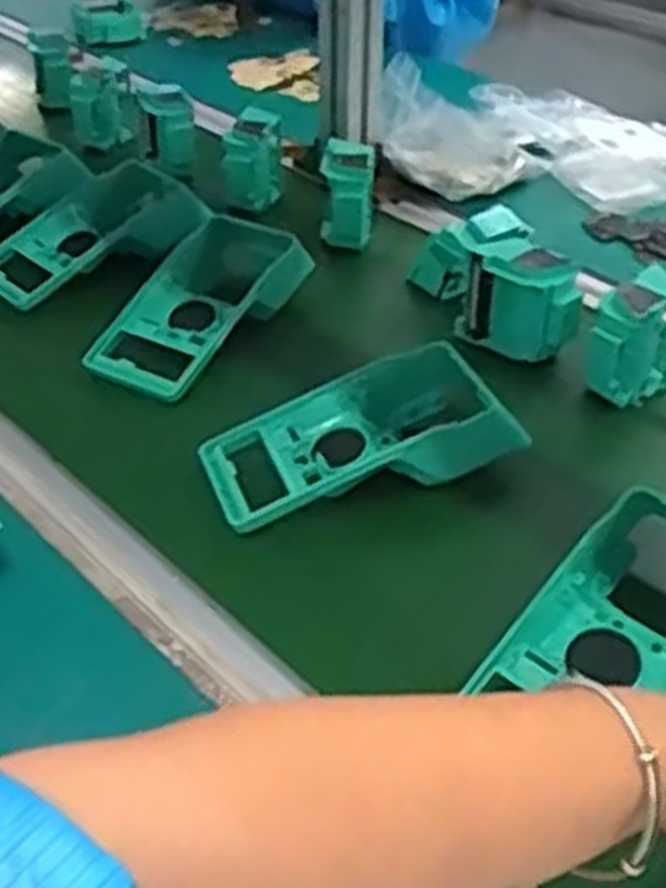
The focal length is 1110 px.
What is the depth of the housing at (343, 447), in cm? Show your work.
Opposite edges: (219, 508), (491, 392)
Real span ~ 18.1 cm
Span in the image = sqrt((491 - 219)**2 + (508 - 392)**2) = 296 px
Distance = focal length * real span / span in the image = 1110 * 18.1 / 296 = 67.9 cm
